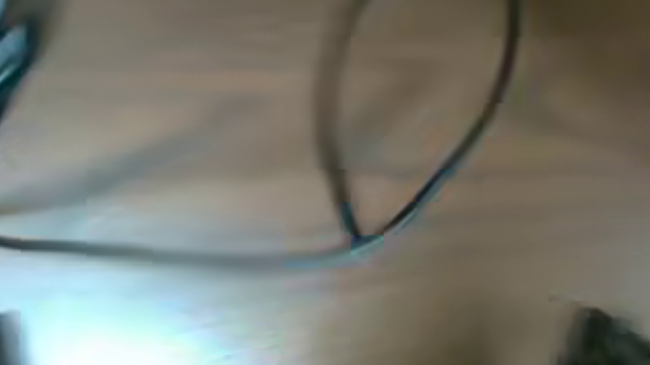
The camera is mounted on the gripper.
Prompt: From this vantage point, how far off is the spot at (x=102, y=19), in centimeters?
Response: 28.6cm

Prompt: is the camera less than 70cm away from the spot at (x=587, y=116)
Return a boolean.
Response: true

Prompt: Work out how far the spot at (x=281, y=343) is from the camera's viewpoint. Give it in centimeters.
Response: 32.7cm

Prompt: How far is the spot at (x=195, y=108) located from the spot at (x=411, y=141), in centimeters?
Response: 10.8cm

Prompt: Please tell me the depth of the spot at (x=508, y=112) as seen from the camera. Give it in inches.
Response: 13.7in

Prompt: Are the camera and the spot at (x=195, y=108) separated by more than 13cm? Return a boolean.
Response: true

